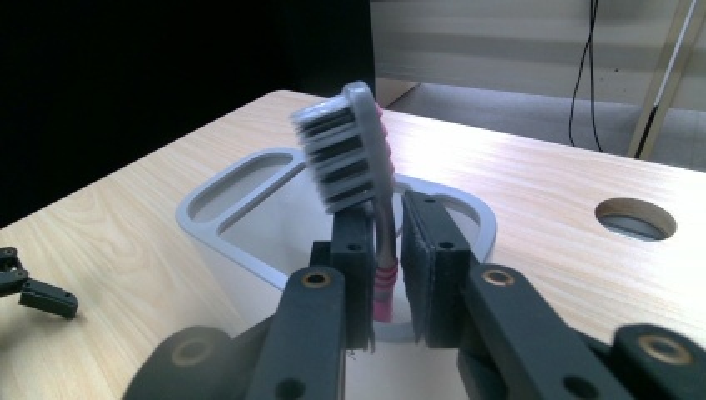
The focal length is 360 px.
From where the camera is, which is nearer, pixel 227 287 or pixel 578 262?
pixel 227 287

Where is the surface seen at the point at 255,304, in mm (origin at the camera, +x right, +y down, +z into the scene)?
(-47, 51, 176)

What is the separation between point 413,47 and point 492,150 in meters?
1.365

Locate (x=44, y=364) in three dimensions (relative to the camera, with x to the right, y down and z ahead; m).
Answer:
(-0.228, 0.122, 0.267)

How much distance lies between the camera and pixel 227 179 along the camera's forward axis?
20.9 centimetres

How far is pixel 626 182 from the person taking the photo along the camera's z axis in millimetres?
308

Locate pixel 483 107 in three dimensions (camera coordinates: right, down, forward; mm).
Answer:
(676, -474, 1860)

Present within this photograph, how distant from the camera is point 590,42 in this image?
3.786 ft

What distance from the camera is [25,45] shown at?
0.931 m

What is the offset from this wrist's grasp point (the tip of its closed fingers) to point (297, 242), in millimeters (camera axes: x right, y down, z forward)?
(-44, 21, 121)

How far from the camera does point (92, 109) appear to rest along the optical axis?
1081mm

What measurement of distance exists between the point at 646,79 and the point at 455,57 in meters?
0.652

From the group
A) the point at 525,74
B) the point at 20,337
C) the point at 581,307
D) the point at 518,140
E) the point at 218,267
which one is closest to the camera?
the point at 218,267

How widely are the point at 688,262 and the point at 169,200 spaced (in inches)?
18.58

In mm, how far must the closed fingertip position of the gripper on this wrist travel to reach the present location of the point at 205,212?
120

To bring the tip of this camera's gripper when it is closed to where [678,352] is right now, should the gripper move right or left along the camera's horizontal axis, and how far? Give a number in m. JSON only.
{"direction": "right", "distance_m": 0.037}

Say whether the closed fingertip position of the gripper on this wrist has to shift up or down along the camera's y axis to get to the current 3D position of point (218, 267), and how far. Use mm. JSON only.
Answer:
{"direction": "down", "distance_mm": 27}

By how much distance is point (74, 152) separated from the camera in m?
1.072

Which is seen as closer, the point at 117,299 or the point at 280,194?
the point at 280,194

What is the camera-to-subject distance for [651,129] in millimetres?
1192

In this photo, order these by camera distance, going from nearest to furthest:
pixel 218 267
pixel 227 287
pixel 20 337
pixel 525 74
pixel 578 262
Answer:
pixel 218 267, pixel 227 287, pixel 578 262, pixel 20 337, pixel 525 74

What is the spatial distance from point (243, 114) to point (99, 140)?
804 mm

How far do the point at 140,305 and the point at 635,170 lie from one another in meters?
0.438

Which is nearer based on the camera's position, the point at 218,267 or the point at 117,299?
the point at 218,267

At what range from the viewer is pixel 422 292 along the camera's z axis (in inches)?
3.17

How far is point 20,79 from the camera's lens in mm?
938

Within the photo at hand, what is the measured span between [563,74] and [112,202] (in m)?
1.395
